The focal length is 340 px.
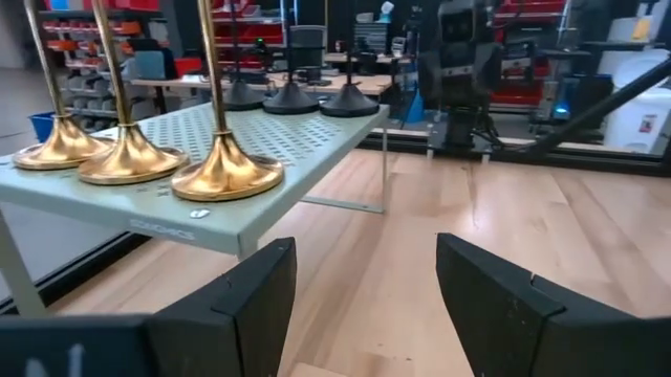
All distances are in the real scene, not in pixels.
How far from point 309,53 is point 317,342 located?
3.152m

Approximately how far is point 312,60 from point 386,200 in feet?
9.597

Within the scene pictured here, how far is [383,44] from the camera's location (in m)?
4.586

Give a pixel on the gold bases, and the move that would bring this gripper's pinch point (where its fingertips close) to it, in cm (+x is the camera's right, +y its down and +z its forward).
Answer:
(226, 172), offset (-7.2, -3.0, 8.0)

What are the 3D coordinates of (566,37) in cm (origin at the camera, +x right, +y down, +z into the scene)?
(245.4, -166.2, 360.9)

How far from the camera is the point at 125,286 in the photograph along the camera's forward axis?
13.48 inches

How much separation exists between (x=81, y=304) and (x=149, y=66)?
248.9 centimetres

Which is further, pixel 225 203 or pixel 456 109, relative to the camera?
pixel 456 109

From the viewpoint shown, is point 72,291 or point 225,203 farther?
point 72,291

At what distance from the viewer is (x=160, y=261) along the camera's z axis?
380mm

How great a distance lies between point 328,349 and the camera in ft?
0.909

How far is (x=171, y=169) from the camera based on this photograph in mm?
218

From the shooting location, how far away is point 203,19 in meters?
0.174

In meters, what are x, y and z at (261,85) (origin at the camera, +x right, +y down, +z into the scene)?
(-0.481, -0.667, 2.125)

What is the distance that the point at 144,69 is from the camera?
7.735 ft

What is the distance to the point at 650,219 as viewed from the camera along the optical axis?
462mm

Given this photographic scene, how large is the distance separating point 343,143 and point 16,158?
0.765 ft

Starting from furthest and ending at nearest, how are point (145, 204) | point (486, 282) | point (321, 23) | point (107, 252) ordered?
point (321, 23) > point (107, 252) > point (145, 204) > point (486, 282)
